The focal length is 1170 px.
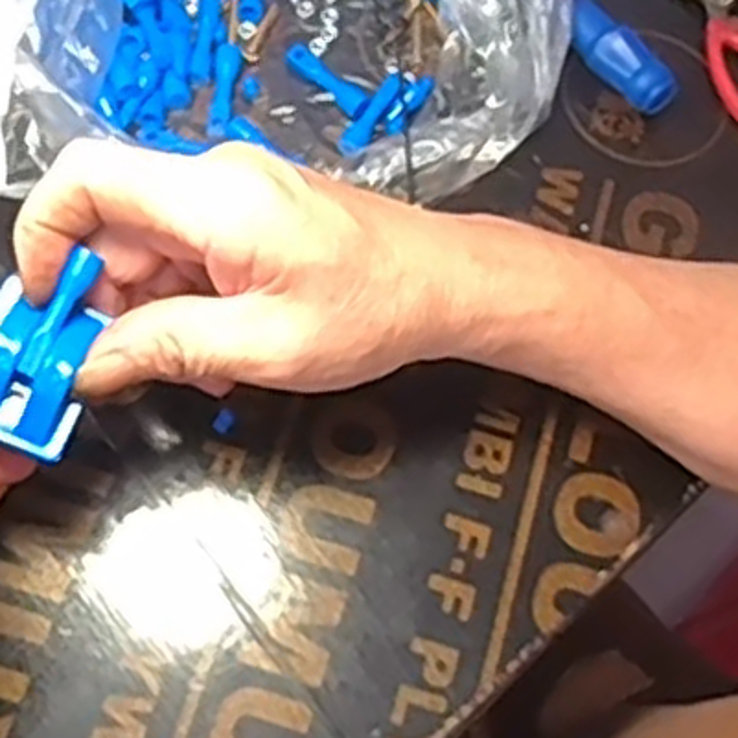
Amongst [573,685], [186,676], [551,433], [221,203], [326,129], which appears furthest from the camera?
[573,685]

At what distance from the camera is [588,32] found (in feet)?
1.439

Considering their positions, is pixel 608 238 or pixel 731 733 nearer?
pixel 731 733

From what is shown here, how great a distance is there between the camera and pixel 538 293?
33.7 centimetres

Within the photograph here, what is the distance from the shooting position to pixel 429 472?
1.255 feet

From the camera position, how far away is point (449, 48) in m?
0.443

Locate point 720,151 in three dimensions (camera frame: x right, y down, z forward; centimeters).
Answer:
(13.3, -8.2, 43.9)

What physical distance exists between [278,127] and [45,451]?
0.168 m

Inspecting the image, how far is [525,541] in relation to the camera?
37.5 centimetres

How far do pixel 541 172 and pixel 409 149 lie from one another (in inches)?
1.98

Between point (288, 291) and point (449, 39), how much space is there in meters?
0.175

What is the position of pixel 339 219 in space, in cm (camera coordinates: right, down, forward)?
(-0.8, -4.1, 31.8)

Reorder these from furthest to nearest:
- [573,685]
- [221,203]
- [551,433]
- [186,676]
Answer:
1. [573,685]
2. [551,433]
3. [186,676]
4. [221,203]

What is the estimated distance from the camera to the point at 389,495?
0.378 m

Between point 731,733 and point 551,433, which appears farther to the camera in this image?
point 551,433

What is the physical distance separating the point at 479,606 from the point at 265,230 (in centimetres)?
14.0

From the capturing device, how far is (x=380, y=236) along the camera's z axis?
0.326 metres

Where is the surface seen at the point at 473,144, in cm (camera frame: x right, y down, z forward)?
(3.9, -8.3, 42.5)

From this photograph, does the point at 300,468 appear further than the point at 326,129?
No

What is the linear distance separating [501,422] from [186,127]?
0.523 ft

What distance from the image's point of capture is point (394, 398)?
0.392 metres

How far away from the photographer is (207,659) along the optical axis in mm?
356

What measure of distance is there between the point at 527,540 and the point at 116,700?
13.4 centimetres
